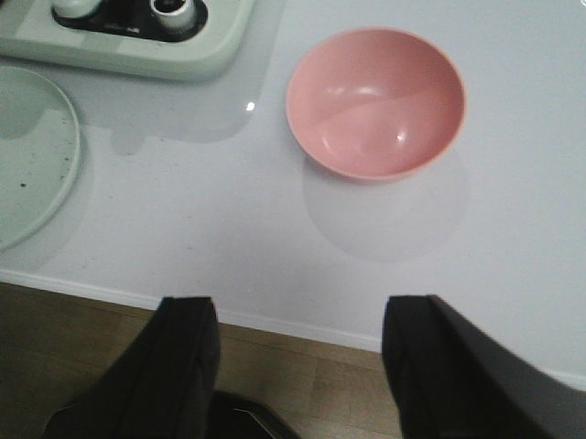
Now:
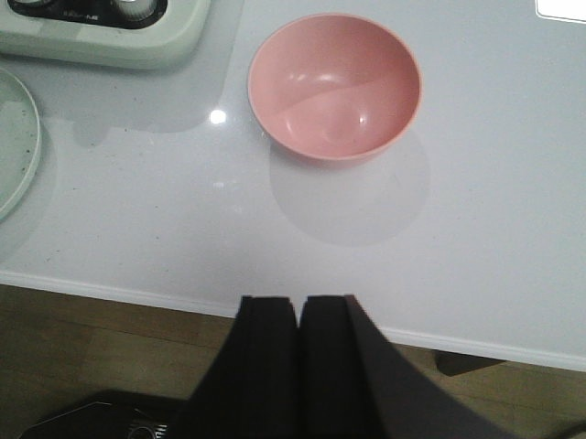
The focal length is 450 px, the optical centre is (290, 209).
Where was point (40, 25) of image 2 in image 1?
[83, 37]
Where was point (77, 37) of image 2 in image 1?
[118, 49]
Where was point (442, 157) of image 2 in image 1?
[482, 176]
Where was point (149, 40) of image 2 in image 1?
[188, 53]
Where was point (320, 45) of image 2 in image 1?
[360, 58]
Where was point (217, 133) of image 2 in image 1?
[252, 143]
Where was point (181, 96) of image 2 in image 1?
[217, 106]
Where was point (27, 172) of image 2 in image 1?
[67, 181]
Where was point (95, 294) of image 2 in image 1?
[130, 303]
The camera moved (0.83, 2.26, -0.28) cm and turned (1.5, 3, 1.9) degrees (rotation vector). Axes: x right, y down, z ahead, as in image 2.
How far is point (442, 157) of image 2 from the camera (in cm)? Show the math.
Same point in image 1: (482, 176)
Lens distortion: small
Corrected for the turn = (482, 176) rotated by (-1.5, -3, -1.9) degrees = (453, 183)
Shift in y = 183 − 157 = 26 px
Pixels from centre = 183 − 209 = -26 px
Depth = (focal length × move down − pixels from centre × move ahead) ÷ shift = (450 × 2.26 − (-26) × (-0.28)) ÷ 26 = (1017 − 7.28) ÷ 26 = 1009.72 ÷ 26 = 38.8 cm
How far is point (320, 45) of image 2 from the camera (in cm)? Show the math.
Same point in image 1: (360, 58)
Lens distortion: small
Corrected for the turn = (360, 58) rotated by (-1.5, -3, -1.9) degrees = (331, 70)
Shift in y = 70 − 45 = 25 px
Pixels from centre = 70 − 209 = -139 px
Depth = (focal length × move down − pixels from centre × move ahead) ÷ shift = (450 × 2.26 − (-139) × (-0.28)) ÷ 25 = (1017 − 38.92) ÷ 25 = 978.08 ÷ 25 = 39.1 cm
